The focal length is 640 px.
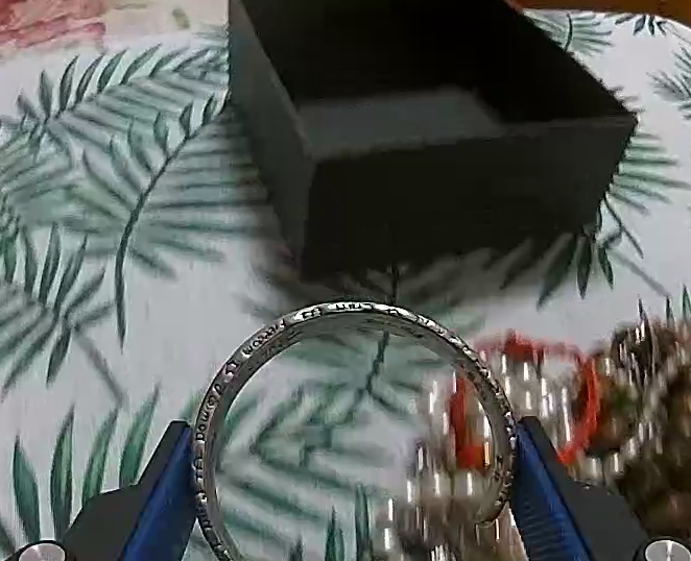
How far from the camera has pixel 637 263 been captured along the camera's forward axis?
0.805 ft

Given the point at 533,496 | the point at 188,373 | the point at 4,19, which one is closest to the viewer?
the point at 533,496

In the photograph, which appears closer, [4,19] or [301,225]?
[301,225]

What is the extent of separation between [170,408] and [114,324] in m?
0.04

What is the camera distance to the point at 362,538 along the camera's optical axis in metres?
0.16

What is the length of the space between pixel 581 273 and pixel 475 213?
0.174ft

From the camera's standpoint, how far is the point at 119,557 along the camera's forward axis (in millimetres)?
80

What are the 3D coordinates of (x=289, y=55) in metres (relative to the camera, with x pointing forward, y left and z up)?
(0.283, 0.026, 0.103)

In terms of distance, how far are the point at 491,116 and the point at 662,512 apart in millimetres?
208

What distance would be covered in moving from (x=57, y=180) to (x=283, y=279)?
4.31 inches

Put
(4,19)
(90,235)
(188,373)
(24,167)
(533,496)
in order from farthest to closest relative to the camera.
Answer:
1. (4,19)
2. (24,167)
3. (90,235)
4. (188,373)
5. (533,496)

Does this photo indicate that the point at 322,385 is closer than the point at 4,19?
Yes

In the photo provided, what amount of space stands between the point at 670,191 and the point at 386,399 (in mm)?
189

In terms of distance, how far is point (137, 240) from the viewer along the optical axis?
229 millimetres

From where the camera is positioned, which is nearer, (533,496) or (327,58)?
(533,496)

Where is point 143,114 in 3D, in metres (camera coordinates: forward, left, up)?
(0.283, 0.094, 0.077)

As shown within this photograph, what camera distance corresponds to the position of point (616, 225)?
0.26 metres

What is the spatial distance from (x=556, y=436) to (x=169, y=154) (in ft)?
0.62

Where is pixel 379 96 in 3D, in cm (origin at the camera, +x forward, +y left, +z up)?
(30.5, -1.6, 9.0)

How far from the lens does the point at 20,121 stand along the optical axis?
0.895 feet

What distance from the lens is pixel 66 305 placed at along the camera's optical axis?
20.6 cm

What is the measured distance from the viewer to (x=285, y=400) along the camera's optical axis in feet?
0.62

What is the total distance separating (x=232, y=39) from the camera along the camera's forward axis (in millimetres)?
258
